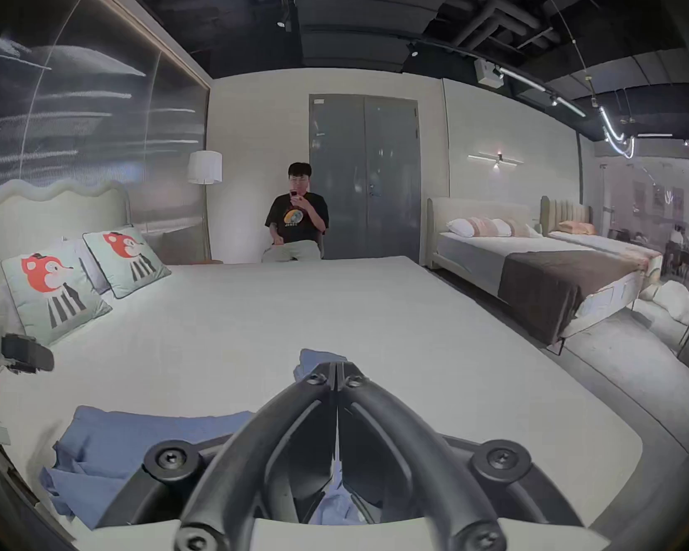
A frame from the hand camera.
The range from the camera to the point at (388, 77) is 8 ft.
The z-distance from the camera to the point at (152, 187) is 5 ft.
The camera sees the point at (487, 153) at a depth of 9 ft.
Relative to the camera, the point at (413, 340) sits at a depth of 2 ft.
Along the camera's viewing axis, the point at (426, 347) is 2 ft out.
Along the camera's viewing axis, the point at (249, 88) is 8 ft out.
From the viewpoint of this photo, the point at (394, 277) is 4 ft away.
